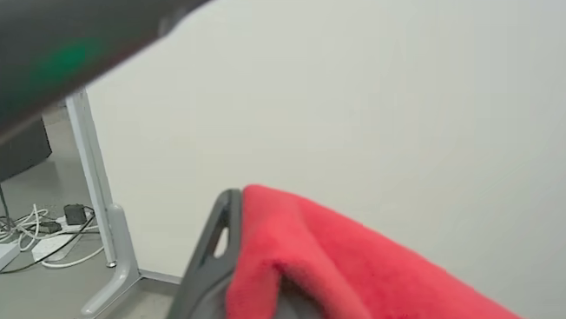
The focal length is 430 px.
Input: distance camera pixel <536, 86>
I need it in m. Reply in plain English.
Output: Depth: 0.548 m.
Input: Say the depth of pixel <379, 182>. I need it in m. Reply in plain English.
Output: Its depth is about 0.662 m.
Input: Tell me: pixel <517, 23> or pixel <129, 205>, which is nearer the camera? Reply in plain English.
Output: Looks like pixel <517, 23>.
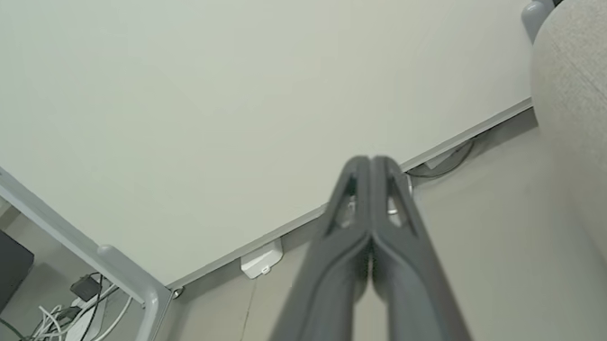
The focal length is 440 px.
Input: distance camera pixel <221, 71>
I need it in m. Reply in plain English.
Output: Depth: 0.760 m.
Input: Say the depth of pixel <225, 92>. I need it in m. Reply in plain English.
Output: Its depth is about 0.781 m.
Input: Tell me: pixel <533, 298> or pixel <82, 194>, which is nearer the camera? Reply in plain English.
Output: Looks like pixel <533, 298>.
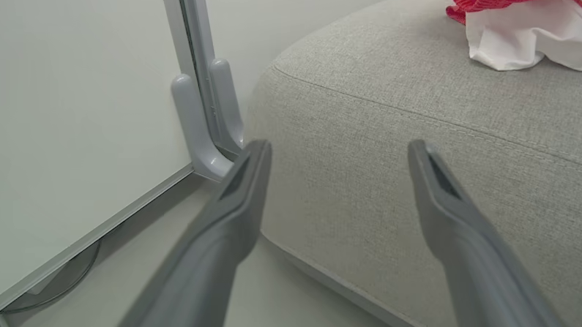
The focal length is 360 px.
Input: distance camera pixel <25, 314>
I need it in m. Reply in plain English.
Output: Depth: 0.573 m.
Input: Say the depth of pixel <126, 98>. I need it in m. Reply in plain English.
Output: Its depth is about 0.542 m.
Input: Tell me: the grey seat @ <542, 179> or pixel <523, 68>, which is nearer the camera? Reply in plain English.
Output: Looks like the grey seat @ <542, 179>.
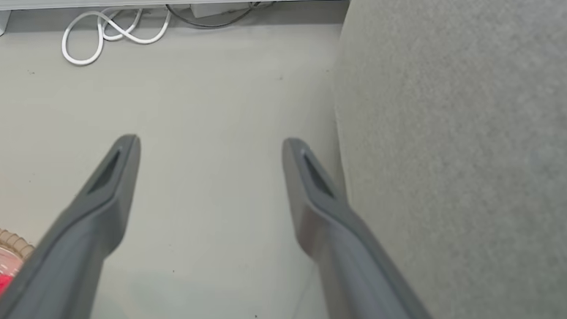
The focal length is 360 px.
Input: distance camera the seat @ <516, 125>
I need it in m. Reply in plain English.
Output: Depth: 0.137 m.
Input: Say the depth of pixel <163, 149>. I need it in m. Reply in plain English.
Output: Its depth is about 0.470 m.
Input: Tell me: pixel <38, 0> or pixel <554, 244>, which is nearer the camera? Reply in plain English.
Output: Looks like pixel <554, 244>.
